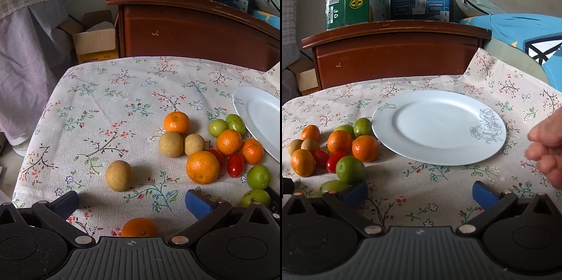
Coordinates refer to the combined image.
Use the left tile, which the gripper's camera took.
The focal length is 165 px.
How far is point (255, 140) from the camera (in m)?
0.163
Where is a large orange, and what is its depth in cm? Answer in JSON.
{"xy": [203, 167], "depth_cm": 14.2}
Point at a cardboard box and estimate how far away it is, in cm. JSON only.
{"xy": [94, 42], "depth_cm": 38.7}
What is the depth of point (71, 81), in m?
0.284
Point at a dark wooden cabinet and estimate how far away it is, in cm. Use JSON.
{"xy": [198, 33], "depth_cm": 26.6}
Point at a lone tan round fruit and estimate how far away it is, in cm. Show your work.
Location: (119, 176)
Opposite edges: (119, 160), (119, 191)
Size in the image = 191 - 160 = 31 px
True size ≈ 2.9 cm
Distance from the camera = focal length × true size / size in the image = 165 × 2.9 / 31 = 15.4 cm
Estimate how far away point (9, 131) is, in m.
0.412
